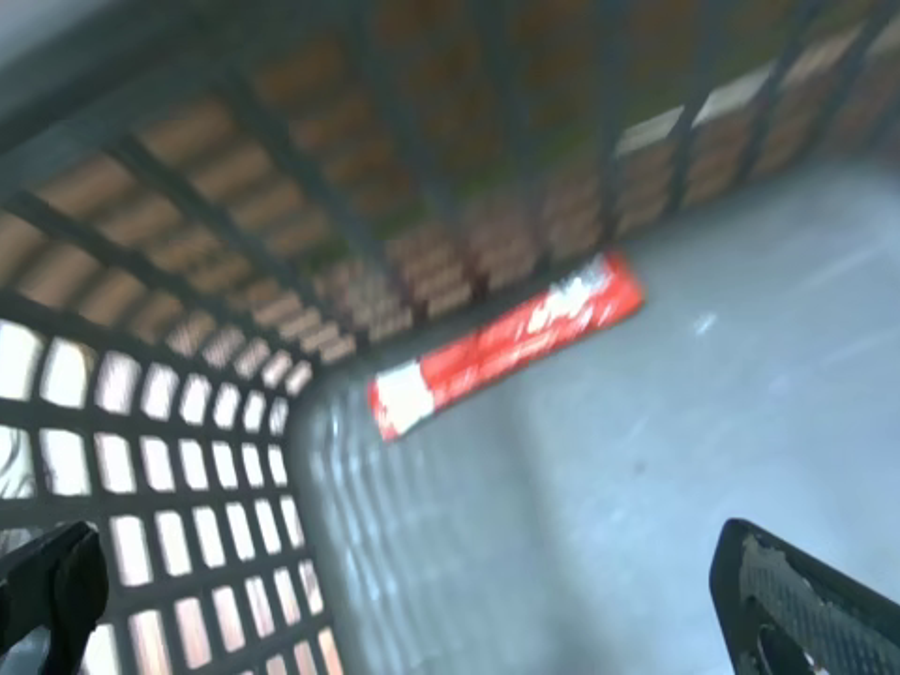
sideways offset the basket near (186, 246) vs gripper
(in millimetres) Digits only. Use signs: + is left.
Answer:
73
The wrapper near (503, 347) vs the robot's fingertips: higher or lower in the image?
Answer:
higher
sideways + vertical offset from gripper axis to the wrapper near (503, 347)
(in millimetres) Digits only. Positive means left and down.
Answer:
-51, 77
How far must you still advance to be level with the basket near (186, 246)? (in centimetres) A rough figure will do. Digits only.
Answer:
12
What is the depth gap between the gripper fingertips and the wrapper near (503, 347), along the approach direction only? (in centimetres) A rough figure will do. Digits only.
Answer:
22
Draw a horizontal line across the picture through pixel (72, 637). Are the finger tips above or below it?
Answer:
above
